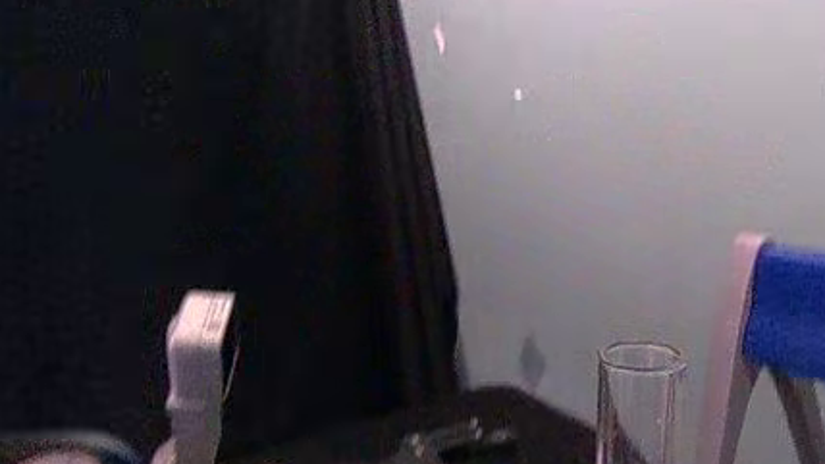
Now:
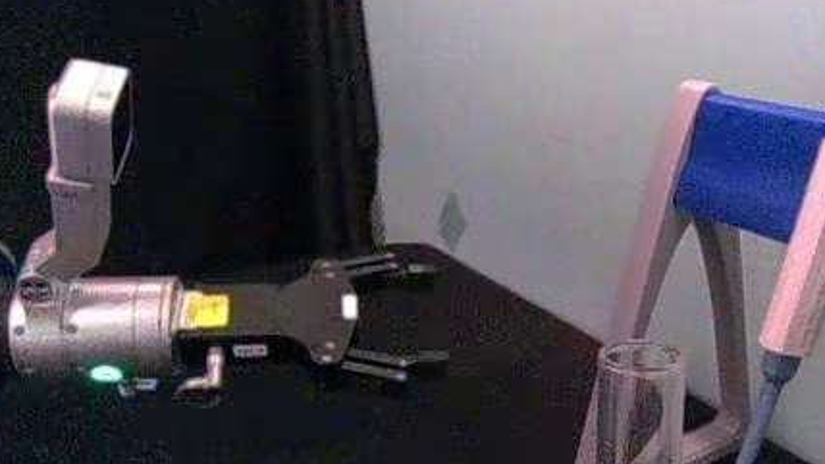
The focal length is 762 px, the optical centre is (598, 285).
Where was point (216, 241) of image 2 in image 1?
[313, 400]
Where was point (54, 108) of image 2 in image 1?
[173, 343]
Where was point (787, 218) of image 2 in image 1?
out of view
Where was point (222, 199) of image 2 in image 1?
[317, 360]
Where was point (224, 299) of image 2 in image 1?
out of view
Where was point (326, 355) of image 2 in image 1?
out of view
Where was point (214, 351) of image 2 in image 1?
out of view
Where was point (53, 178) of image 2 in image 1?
[171, 403]
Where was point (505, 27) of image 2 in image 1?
[568, 182]
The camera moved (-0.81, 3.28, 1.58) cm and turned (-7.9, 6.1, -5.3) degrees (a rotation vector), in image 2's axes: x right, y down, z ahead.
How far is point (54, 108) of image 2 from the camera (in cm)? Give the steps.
In image 1: (173, 343)
Lens distortion: small
Corrected for the turn = (173, 343) rotated by (7.9, -6.1, 5.3) degrees = (59, 192)
Shift in y = 192 − 108 = 84 px
Pixels from centre = 192 − 285 = -93 px
Depth = (focal length × move down − pixels from centre × move ahead) ÷ shift = (762 × 3.28 − (-93) × 1.58) ÷ 84 = (2499.36 − (-146.94)) ÷ 84 = 2646.3 ÷ 84 = 31.5 cm
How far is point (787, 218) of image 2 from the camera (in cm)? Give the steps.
In image 1: out of view, so can't triangulate
Depth by eye ≈ 39.1 cm
